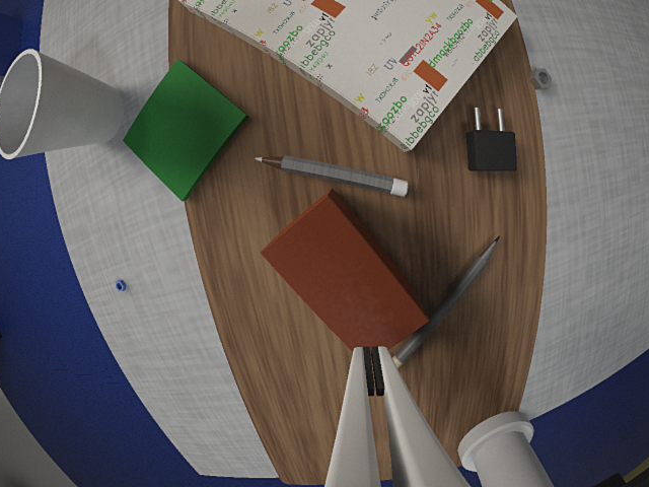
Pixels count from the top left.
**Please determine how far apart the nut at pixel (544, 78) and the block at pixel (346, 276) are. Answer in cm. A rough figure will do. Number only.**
22

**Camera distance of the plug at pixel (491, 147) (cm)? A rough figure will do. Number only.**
17

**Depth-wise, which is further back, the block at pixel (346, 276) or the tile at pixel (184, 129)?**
tile

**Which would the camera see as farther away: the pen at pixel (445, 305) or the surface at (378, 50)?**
pen at pixel (445, 305)

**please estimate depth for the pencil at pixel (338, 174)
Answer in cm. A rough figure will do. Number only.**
19

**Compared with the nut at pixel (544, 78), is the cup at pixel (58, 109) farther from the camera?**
No.

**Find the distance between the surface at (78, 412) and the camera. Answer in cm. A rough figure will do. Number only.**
150

